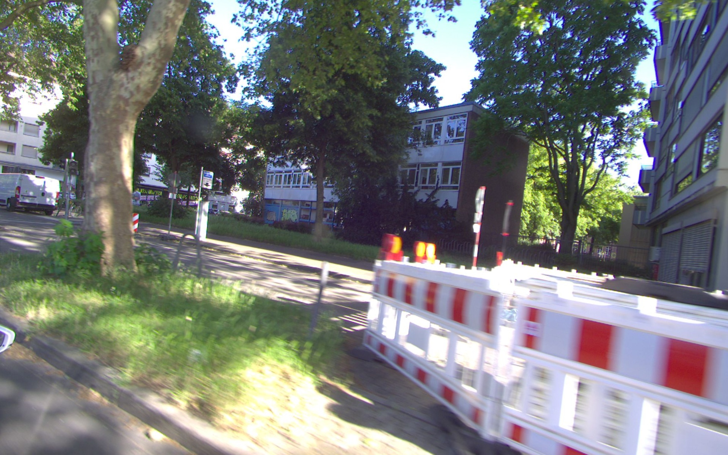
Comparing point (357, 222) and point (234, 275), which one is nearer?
point (234, 275)

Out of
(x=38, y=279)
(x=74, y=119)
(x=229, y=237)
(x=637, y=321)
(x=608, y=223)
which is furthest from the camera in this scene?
(x=608, y=223)

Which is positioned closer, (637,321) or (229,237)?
(637,321)

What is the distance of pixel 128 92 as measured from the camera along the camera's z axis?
5.25m

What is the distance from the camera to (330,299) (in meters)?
8.06

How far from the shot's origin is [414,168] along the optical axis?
1312 inches

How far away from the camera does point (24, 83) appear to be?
2446 centimetres

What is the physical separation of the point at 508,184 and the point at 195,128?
26.5 m

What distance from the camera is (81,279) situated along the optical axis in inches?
191

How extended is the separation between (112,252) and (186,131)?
72.2ft

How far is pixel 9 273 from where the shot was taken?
5684mm

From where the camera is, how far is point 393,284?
13.0ft

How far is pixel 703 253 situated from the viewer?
38.3 feet

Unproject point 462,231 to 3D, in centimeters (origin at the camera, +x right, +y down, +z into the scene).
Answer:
(719, -41, 2780)

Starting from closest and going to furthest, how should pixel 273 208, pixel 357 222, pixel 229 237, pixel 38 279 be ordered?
pixel 38 279
pixel 229 237
pixel 357 222
pixel 273 208

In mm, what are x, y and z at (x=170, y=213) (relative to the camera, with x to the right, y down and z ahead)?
(-13819, -1662, 26545)

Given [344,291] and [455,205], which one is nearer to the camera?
[344,291]

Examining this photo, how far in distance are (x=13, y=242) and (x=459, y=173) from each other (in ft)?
87.4

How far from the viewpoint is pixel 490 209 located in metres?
32.7

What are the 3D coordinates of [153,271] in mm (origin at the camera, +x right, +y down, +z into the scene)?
(-3181, 488, 5607)

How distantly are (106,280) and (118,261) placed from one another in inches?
12.4

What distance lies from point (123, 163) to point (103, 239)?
1.09m

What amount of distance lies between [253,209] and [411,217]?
3286 cm
